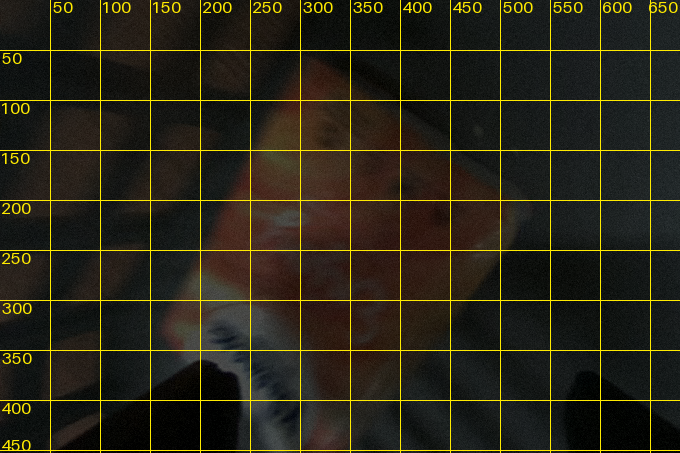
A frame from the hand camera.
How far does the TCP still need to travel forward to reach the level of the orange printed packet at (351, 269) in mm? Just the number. 11
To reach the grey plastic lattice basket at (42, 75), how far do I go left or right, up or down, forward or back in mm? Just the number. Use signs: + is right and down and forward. [-54, -58, 7]
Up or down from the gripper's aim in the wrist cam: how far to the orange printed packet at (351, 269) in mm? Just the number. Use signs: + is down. -20
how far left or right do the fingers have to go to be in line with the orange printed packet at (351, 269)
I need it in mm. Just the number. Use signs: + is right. -8
